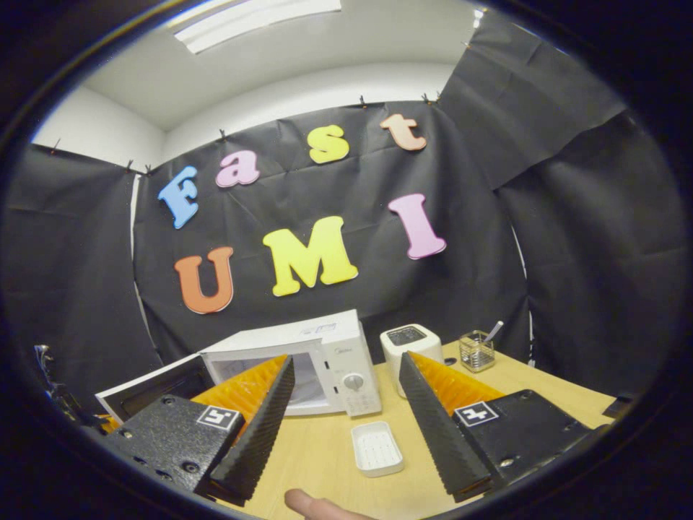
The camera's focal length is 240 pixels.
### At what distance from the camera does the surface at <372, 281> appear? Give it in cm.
91.1 cm.

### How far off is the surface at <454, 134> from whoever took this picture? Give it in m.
0.950 m.

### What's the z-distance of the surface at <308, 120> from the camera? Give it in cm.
104.9 cm.

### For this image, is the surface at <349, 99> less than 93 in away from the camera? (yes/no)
Yes.

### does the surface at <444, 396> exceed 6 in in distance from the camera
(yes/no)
No.

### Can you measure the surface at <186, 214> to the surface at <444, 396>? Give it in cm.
121.5 cm.

